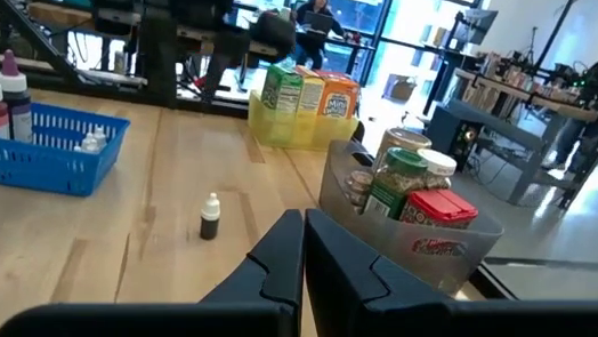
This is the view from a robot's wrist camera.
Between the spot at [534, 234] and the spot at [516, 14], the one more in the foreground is the spot at [534, 234].
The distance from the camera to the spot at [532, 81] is 3.06 m.
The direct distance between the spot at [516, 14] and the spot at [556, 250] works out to 2.48 m.
